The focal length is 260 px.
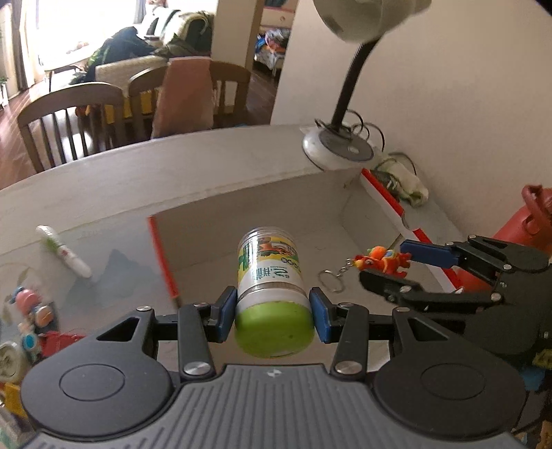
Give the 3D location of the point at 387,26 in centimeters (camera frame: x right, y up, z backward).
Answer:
(13.1, 23.4, -20.5)

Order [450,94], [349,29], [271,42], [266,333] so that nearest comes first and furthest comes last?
[266,333] → [349,29] → [450,94] → [271,42]

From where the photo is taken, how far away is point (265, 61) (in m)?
2.789

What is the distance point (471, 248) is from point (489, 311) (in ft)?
0.263

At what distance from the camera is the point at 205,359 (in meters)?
0.065

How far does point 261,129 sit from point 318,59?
17.85 inches

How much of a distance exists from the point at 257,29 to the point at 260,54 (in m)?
1.515

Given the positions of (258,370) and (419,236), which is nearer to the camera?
(258,370)

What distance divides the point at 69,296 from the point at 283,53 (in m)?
3.291

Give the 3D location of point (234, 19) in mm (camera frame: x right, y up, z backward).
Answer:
(-279, 1493, -1371)

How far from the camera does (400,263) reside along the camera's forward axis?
0.201 m

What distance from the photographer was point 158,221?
22.6 cm

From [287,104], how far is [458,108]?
2.315ft

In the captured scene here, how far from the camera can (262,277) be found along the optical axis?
13.9 centimetres

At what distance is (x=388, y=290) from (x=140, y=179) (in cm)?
39.6

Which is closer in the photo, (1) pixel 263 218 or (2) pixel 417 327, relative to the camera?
(2) pixel 417 327

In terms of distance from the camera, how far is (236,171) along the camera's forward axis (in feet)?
1.443

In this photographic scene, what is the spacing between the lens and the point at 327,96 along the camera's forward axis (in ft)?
2.554

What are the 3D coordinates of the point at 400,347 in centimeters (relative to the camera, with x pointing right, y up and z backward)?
(4.0, -3.6, -6.8)

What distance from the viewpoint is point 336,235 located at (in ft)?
1.255

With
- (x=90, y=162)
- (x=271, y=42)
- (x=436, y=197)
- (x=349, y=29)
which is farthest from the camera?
(x=271, y=42)

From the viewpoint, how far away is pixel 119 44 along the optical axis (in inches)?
49.65

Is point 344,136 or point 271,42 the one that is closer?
point 344,136
